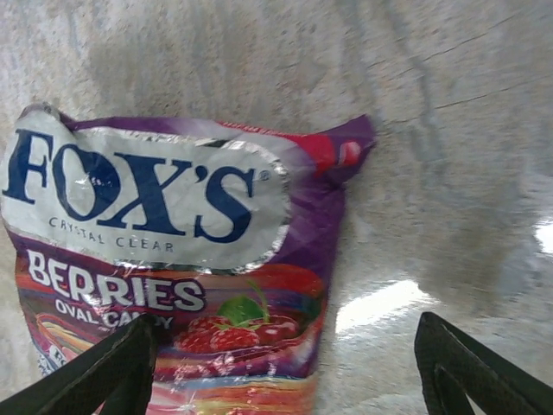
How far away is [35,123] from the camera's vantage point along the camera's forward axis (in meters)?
0.090

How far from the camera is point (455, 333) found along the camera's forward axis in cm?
7.7

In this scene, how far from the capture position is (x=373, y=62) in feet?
0.319

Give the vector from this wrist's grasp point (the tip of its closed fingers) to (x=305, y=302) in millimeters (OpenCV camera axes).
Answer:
(5, -7, 3)

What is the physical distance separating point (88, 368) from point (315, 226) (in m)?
0.059

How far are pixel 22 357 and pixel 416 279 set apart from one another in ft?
0.877

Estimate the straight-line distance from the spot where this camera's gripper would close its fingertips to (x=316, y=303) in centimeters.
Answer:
1.2

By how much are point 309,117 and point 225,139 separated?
1.45 inches

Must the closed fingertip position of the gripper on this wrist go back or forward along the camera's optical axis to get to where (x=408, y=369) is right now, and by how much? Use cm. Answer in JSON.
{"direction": "forward", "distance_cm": 2.5}

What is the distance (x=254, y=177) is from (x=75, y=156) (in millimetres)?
45

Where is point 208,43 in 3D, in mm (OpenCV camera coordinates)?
(-24, -56, 115)

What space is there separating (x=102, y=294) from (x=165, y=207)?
32 mm

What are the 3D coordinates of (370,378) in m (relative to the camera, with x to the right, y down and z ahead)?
(0.034, 0.064, 0.127)

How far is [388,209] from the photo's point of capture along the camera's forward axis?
0.351ft

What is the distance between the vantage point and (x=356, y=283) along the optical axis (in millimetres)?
118

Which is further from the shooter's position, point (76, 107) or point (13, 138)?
point (76, 107)

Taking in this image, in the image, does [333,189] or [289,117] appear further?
[289,117]

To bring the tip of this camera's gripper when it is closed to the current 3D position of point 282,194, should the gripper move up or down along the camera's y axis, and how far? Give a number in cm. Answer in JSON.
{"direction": "up", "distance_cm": 3.8}

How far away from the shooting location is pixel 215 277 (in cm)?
9.0

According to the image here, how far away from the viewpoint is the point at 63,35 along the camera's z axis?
0.140 m

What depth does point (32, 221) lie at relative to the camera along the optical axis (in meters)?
0.092

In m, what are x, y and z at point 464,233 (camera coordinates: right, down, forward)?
(0.055, 0.007, 0.100)

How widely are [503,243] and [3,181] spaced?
14.4 centimetres

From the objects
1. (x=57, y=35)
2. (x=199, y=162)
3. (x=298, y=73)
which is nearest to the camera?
(x=199, y=162)

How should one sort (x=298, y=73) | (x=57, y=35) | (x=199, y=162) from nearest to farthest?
(x=199, y=162) → (x=298, y=73) → (x=57, y=35)

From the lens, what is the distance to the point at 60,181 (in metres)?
0.086

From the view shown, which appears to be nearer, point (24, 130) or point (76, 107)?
point (24, 130)
